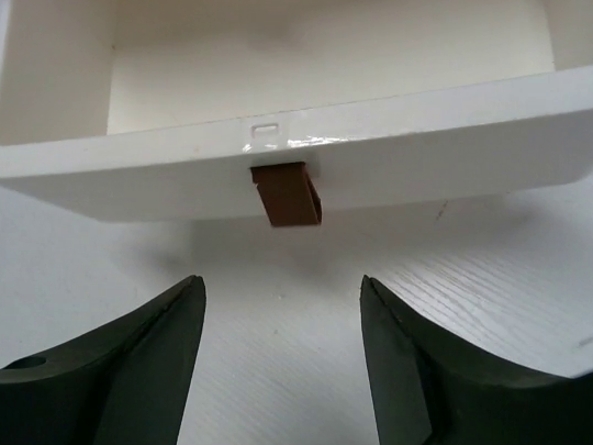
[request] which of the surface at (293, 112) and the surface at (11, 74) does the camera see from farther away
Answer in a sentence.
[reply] I'd go with the surface at (11, 74).
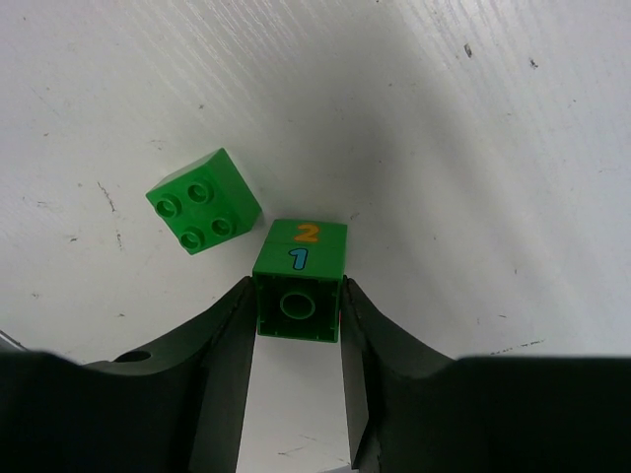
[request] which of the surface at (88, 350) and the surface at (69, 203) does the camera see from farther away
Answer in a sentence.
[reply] I'd go with the surface at (88, 350).
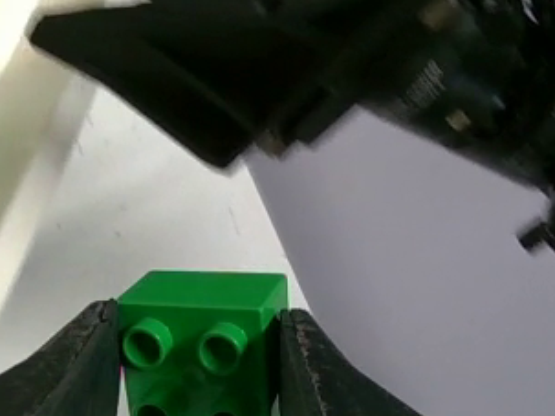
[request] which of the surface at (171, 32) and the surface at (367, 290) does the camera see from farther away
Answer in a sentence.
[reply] I'd go with the surface at (367, 290).
